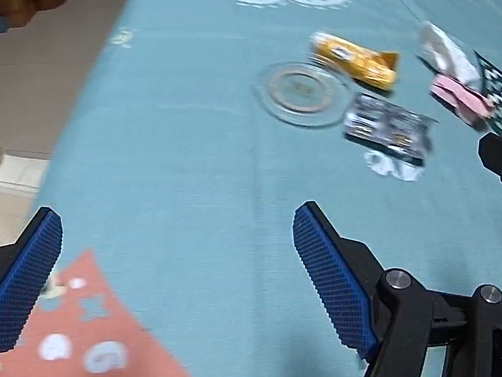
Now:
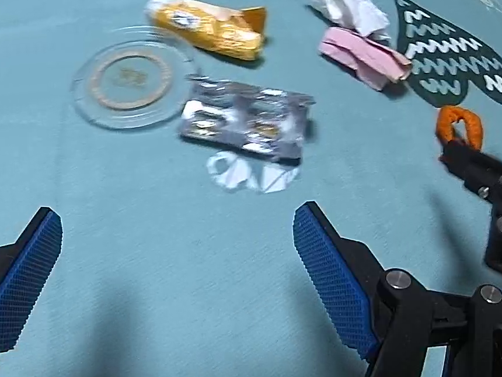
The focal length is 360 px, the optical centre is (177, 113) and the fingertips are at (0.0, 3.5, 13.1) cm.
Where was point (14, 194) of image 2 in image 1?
[218, 164]
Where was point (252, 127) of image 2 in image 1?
[393, 135]
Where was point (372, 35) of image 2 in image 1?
[468, 83]
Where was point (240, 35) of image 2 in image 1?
[381, 71]
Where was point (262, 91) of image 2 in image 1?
[403, 111]
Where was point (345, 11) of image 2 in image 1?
[450, 64]
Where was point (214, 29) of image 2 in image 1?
[363, 63]
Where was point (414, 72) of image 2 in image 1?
[492, 115]
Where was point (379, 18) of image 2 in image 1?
[472, 72]
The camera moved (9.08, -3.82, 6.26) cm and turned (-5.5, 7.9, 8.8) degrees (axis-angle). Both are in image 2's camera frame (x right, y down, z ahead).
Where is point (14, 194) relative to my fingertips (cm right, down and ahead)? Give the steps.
Same point in image 1: (218, 164)
Lens distortion: too large to triangulate
Depth by eye ≈ 18.9 cm
Right of the camera ≈ -9.4 cm
Down from the camera ≈ 4.7 cm
Offset = (right, down, depth) - fingertips = (-9.4, 4.7, 18.9) - (0.0, 3.5, 13.1) = (-9.4, 1.2, 5.8) cm
Between the fingers? no
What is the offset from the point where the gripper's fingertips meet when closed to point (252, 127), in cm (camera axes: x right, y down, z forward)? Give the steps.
Same point in image 1: (393, 135)
Lens distortion: too large to triangulate
Depth by eye ≈ 20.5 cm
Right of the camera = (x - centre x) · depth / focal length = (252 - 177) · 20.5 / 360 = 4.3 cm
Down from the camera = (y - centre y) · depth / focal length = (127 - 113) · 20.5 / 360 = 0.8 cm
Offset = (right, down, depth) - fingertips = (4.3, 0.8, 20.5) - (0.0, 3.5, 13.1) = (4.3, -2.7, 7.4) cm
Between the fingers? no
